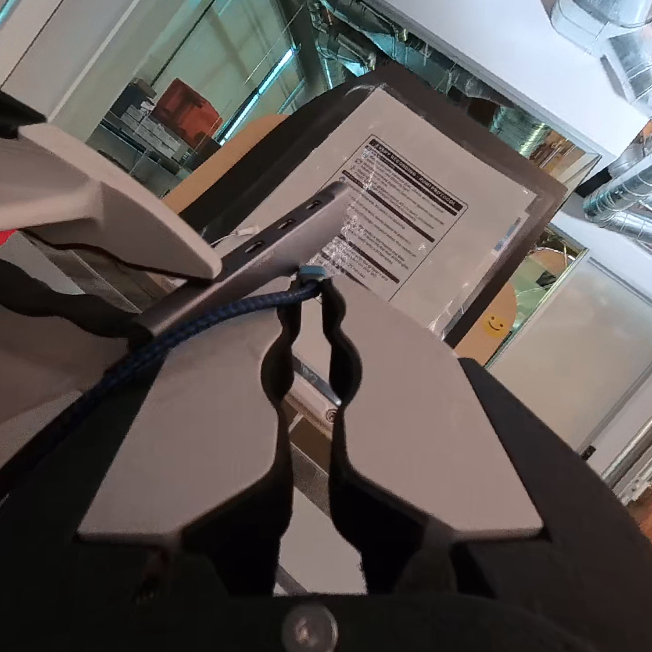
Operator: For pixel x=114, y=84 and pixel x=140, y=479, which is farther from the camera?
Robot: Pixel x=114, y=84.
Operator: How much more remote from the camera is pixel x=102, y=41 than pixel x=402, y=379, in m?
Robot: It's 2.70 metres farther away.
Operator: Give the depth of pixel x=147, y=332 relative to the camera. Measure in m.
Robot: It's 0.10 metres away.
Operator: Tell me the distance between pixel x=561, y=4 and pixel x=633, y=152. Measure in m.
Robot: ~1.13 metres
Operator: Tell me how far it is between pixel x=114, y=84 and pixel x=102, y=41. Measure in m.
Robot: Estimated: 0.37 metres.
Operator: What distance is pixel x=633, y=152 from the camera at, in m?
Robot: Maybe 3.04 metres.
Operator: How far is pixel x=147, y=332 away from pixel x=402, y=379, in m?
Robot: approx 0.06 metres
